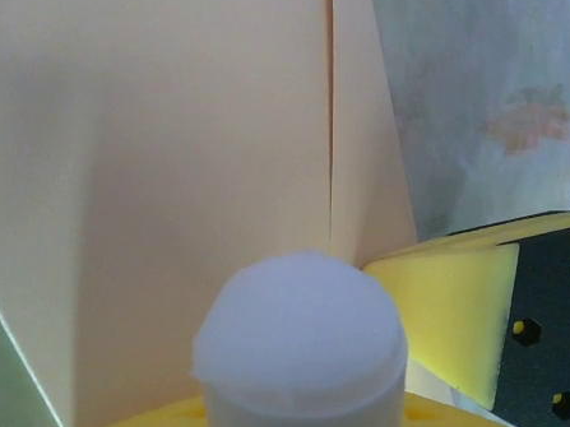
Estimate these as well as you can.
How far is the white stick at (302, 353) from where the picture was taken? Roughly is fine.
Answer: approximately 5 centimeters
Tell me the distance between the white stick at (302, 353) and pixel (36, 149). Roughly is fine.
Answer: approximately 5 centimeters
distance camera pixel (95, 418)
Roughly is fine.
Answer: approximately 8 centimeters
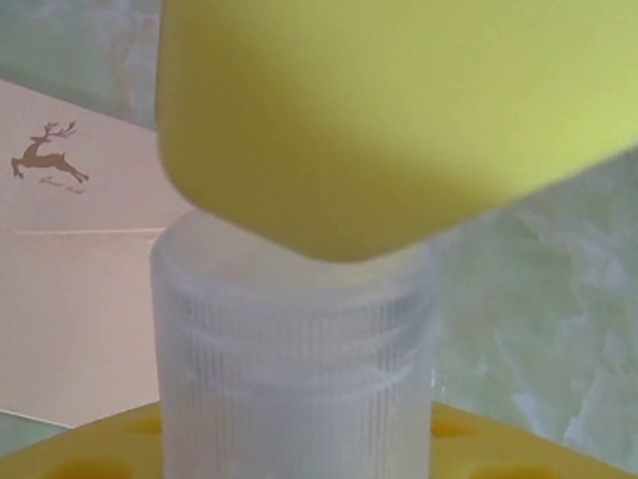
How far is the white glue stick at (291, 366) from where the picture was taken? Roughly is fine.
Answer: approximately 5 centimeters
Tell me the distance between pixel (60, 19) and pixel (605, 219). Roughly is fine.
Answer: approximately 27 centimeters
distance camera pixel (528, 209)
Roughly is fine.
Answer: approximately 31 centimeters
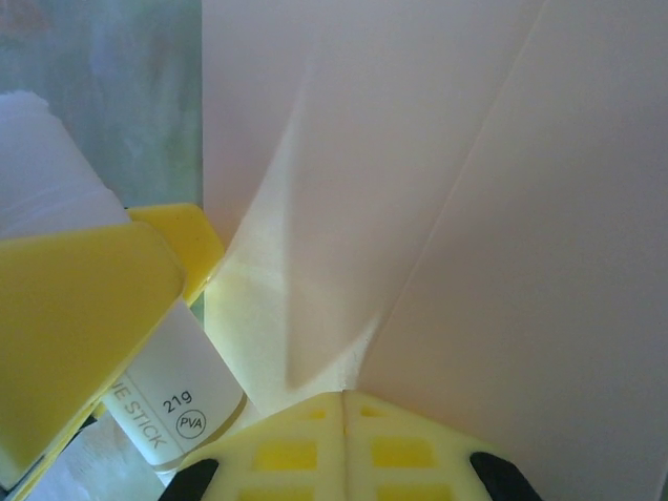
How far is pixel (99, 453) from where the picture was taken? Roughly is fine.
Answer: approximately 19 centimeters
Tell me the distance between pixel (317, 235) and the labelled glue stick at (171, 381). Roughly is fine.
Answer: approximately 4 centimeters
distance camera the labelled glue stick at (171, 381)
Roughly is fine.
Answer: approximately 8 centimeters
